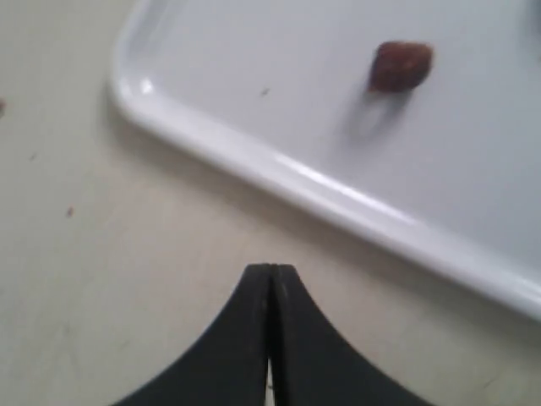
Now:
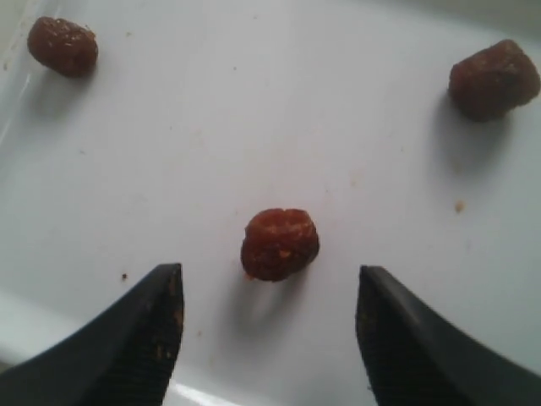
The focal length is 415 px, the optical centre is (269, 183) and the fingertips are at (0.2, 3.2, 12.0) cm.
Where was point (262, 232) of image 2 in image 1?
[395, 47]
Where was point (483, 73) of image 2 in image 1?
out of view
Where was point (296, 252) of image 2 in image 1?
[416, 66]
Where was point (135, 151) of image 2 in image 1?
out of view
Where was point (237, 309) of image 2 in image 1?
[352, 121]
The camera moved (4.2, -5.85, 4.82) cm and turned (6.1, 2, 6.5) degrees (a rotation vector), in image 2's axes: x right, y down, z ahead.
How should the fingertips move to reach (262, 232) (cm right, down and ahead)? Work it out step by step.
Match in image 1: (395, 47)
Lens distortion: small
Without the rotation = (395, 47) rotated by (-6.1, -2, -6.5) degrees = (363, 83)
Parallax in y = 83 - 232 = -149 px
Pixels from centre = 83 - 183 = -100 px
Depth = (focal length * move down - pixels from centre * move ahead) / parallax = (415 * (-5.85) - (-100) * 4.82) / (-149) = (-2427.75 - (-482)) / (-149) = -1945.75 / (-149) = 13.1 cm
Right of the camera = (x - centre x) * depth / focal length = (262 - 269) * 13.1 / 415 = -0.2 cm
Down from the camera = (y - centre y) * depth / focal length = (232 - 183) * 13.1 / 415 = 1.5 cm
Offset = (right, down, depth) - fingertips = (-0.2, 1.5, 13.1) - (0.2, 3.2, 12.0) = (-0.4, -1.7, 1.1) cm
If I closed now, would that point be between the fingertips? no
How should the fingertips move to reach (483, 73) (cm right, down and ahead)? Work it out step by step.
Match in image 1: out of view, so can't triangulate
Depth: about 14.1 cm
Right of the camera = (x - centre x) * depth / focal length = (483 - 269) * 14.1 / 415 = 7.3 cm
Down from the camera = (y - centre y) * depth / focal length = (73 - 183) * 14.1 / 415 = -3.7 cm
Offset = (right, down, depth) - fingertips = (7.3, -3.7, 14.1) - (0.2, 3.2, 12.0) = (7.1, -6.9, 2.1) cm
If I closed now, would that point be between the fingertips? no
